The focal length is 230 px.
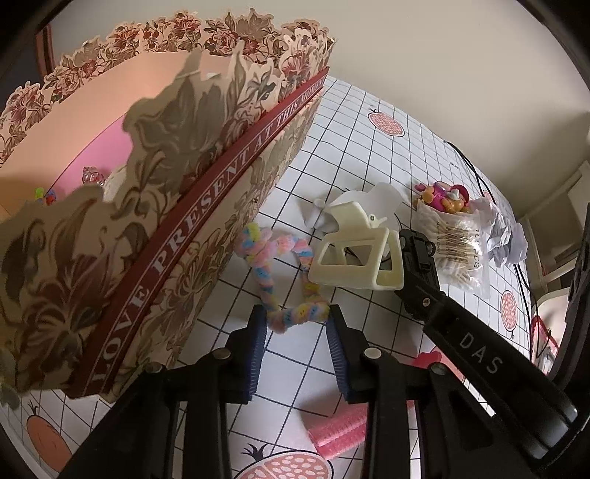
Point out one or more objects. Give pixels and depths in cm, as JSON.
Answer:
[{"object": "floral paper box", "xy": [166, 206], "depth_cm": 5.0}]

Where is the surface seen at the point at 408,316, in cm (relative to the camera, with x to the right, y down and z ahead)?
(9.1, 5.0, 15.9)

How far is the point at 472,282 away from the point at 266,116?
0.21 m

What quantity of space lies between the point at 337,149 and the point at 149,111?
0.22 m

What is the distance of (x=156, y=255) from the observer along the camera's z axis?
53 mm

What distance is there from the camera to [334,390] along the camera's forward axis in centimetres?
12.6

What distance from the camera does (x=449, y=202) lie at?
19.7cm

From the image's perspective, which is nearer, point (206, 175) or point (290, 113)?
point (206, 175)

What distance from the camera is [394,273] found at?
0.11 meters

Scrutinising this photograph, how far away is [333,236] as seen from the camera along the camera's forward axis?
0.15 metres

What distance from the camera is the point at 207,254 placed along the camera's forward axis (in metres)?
0.09

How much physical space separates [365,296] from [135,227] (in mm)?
151

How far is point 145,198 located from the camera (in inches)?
1.60

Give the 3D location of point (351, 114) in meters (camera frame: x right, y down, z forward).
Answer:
(0.081, -0.194, 0.266)

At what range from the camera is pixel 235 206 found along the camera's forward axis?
9.6 cm

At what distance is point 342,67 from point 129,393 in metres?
0.51

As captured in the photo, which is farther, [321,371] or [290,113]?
[321,371]
